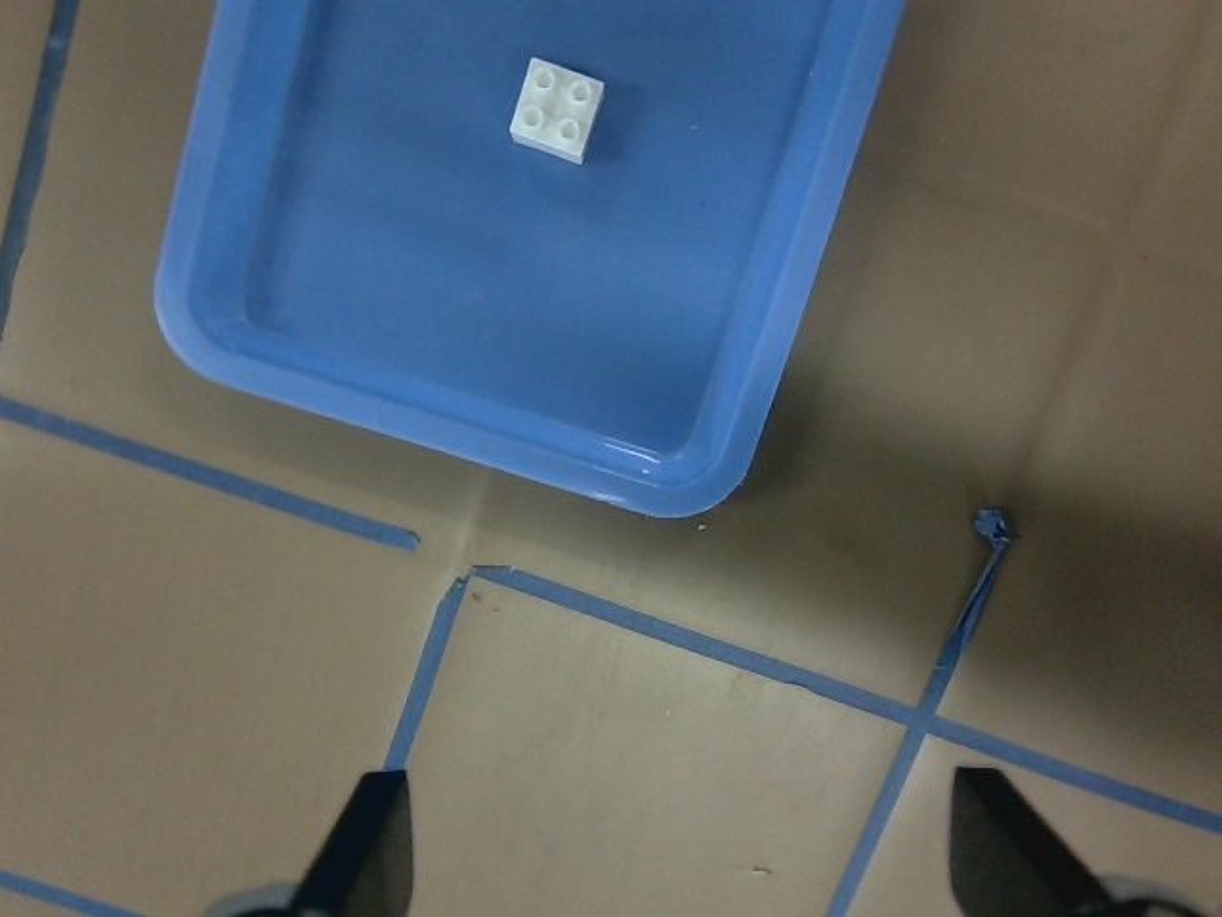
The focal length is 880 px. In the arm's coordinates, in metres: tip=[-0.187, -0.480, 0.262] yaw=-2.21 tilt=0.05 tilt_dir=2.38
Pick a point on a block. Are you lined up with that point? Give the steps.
Block: at (558, 100)
Where the gripper would land: (648, 510)
Gap right in the picture ≈ -0.037 m
Gap up in the picture ≈ 0.176 m
Picture right, in the arm's axes = (cos(yaw), sin(yaw)) = (cos(-2.21), sin(-2.21)) = (-0.597, -0.803)
Picture up, in the arm's axes = (-sin(yaw), cos(yaw)) = (0.803, -0.597)
Move = gap right × picture right + gap up × picture up = -0.037 × (-0.597, -0.803) + 0.176 × (0.803, -0.597) = (0.163, -0.075) m
Target = tip + move = (-0.187, -0.480) + (0.163, -0.075) = (-0.024, -0.555) m
Distance to move = √(0.163² + (-0.075)²) = 0.179 m
Lined up (within 0.02 m)? 0.179 ≥ 0.02, so no
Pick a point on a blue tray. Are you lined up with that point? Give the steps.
Blue tray: at (401, 272)
Where the gripper would land: (648, 510)
Gap right in the picture ≈ -0.110 m
Gap up in the picture ≈ 0.105 m
Picture right, in the arm's axes = (cos(yaw), sin(yaw)) = (cos(-2.21), sin(-2.21)) = (-0.597, -0.803)
Picture up, in the arm's axes = (-sin(yaw), cos(yaw)) = (0.803, -0.597)
Move = gap right × picture right + gap up × picture up = -0.110 × (-0.597, -0.803) + 0.105 × (0.803, -0.597) = (0.150, 0.026) m
Target = tip + move = (-0.187, -0.480) + (0.150, 0.026) = (-0.037, -0.454) m
Distance to move = √(0.150² + 0.026²) = 0.152 m
Lined up (within 0.02 m)? 0.152 ≥ 0.02, so no
